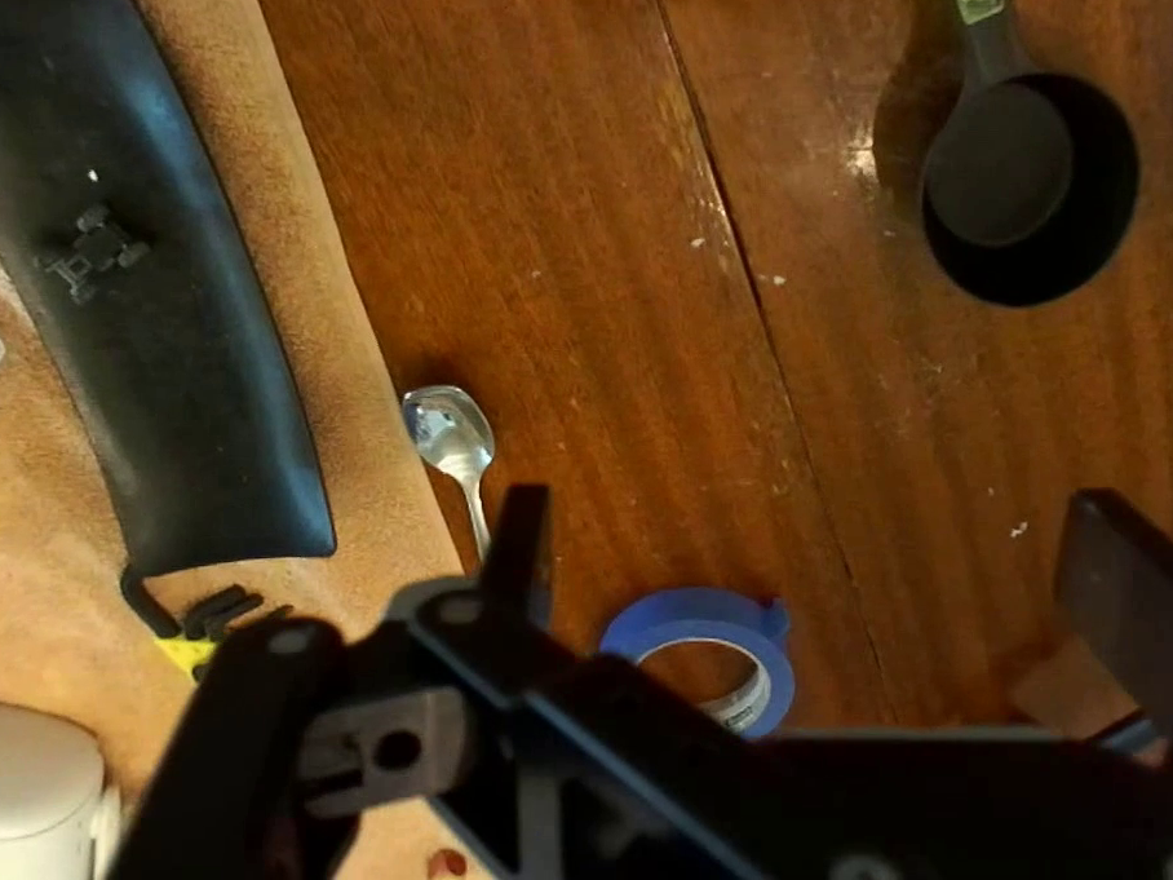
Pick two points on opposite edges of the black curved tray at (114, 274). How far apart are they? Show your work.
Actual size ≈ 9.9 cm
Edges: (27, 311), (231, 209)
Apparent size = √((231 − 27)² + (311 − 209)²) = 228 px
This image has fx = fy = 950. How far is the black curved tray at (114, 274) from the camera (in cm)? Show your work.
Distance = focal length × actual size ÷ apparent size = 950 × 9.9 ÷ 228 = 41.2 cm
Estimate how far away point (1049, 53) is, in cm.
36.8
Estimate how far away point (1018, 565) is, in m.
0.508
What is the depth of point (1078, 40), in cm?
36.6
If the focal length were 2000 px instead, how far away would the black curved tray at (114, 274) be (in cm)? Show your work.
Distance = focal length × actual size ÷ apparent size = 2000 × 9.9 ÷ 228 = 86.8 cm
